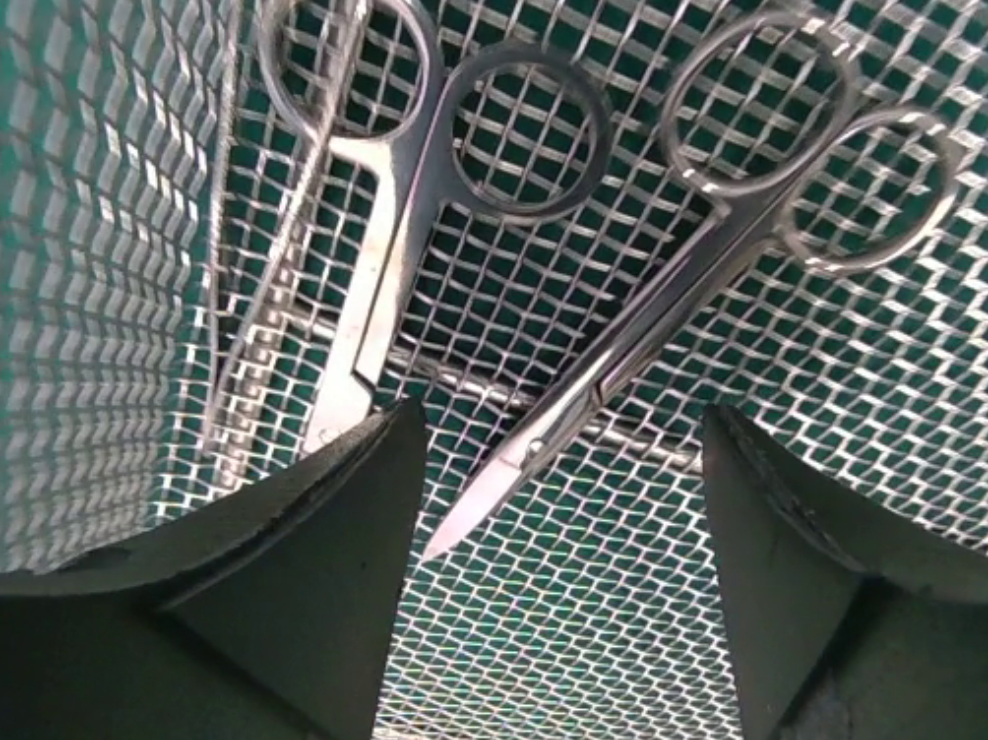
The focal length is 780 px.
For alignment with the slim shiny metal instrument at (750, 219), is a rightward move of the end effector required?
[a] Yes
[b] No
[a] Yes

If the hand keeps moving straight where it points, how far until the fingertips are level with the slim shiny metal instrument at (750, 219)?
15 millimeters

